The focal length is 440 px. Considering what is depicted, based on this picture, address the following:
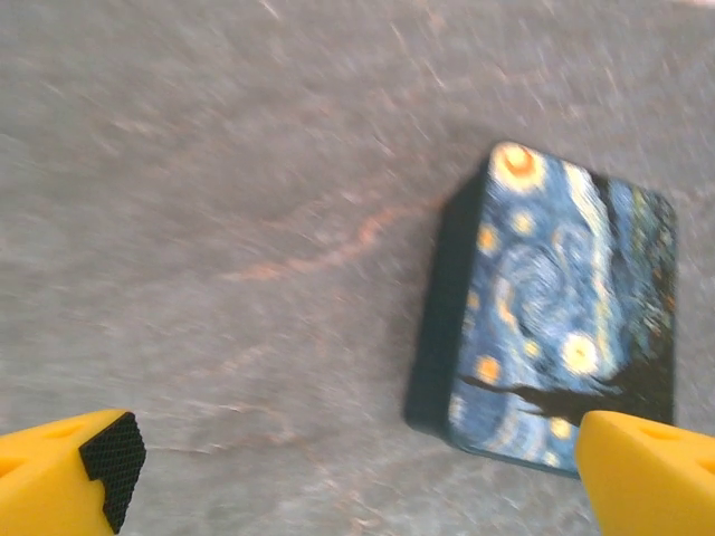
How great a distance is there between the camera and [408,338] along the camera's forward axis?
0.29 m

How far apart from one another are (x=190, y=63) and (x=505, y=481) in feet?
1.17

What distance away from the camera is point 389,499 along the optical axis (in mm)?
263

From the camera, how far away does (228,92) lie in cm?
31.0

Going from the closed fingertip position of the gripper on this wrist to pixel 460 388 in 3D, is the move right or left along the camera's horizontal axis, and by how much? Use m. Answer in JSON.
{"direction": "right", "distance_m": 0.052}

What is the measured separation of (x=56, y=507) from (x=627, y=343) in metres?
0.26

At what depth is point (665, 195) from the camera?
14.49 inches

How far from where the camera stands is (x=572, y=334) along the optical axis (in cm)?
23.1

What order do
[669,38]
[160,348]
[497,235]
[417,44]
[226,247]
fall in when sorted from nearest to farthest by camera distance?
[497,235]
[160,348]
[226,247]
[417,44]
[669,38]

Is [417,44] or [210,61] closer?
[210,61]

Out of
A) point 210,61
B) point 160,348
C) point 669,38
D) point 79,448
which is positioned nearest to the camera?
point 79,448

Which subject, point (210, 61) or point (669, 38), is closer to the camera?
point (210, 61)

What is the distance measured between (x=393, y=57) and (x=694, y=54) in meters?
0.31

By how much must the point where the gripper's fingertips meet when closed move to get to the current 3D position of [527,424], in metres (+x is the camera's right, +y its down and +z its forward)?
(0.085, 0.042, 0.121)

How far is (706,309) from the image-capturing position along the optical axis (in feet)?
1.14

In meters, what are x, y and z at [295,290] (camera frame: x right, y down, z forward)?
(-0.036, 0.014, 0.283)

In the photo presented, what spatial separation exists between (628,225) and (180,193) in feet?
0.91

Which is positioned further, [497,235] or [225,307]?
[225,307]

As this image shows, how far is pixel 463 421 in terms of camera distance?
0.21m

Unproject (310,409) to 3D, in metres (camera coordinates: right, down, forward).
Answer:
(-0.026, 0.085, 0.267)

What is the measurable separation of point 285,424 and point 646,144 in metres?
0.38

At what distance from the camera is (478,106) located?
1.152 ft

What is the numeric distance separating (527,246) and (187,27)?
0.924 ft

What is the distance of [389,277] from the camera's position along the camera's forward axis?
299mm

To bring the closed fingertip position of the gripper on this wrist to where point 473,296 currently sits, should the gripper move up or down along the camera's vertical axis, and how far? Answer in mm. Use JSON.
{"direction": "up", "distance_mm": 21}

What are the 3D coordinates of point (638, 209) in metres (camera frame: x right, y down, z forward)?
(0.172, -0.036, 0.262)

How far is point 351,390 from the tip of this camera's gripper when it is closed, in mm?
186
